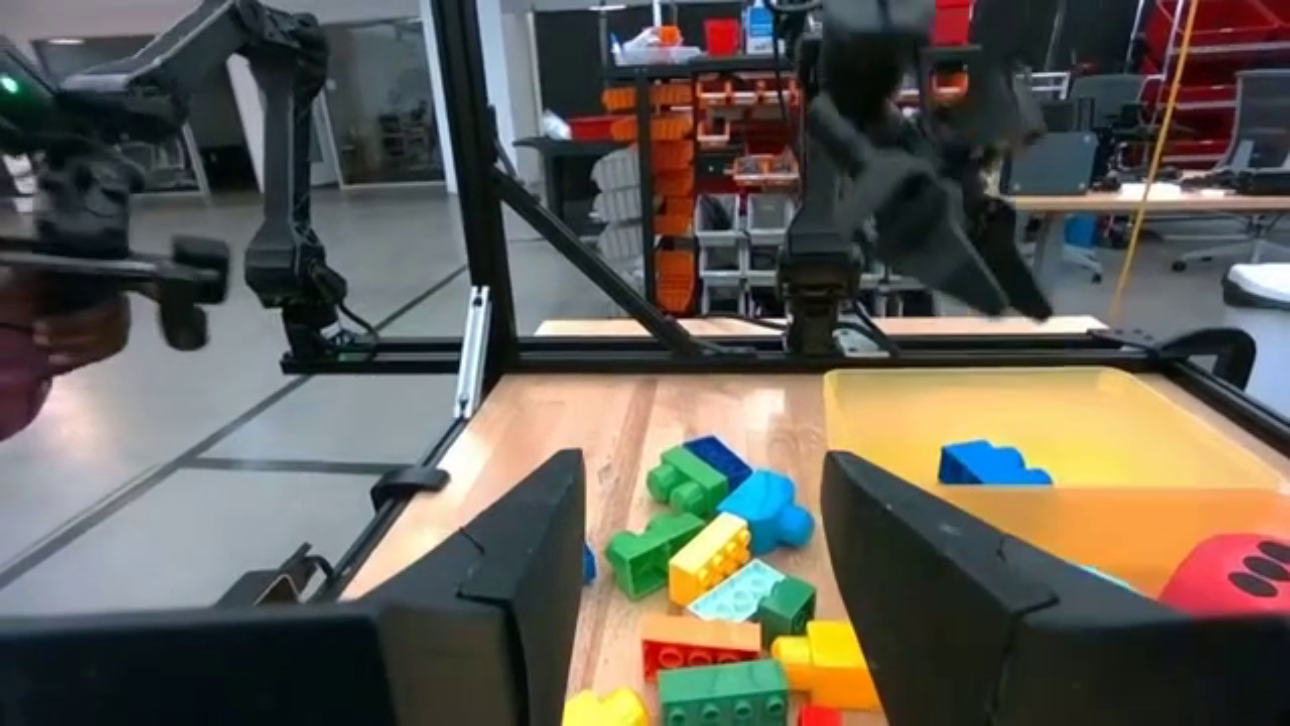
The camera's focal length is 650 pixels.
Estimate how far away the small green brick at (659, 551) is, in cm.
42.6
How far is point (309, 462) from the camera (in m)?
2.233
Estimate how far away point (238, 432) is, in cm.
246.3
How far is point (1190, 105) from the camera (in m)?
3.582
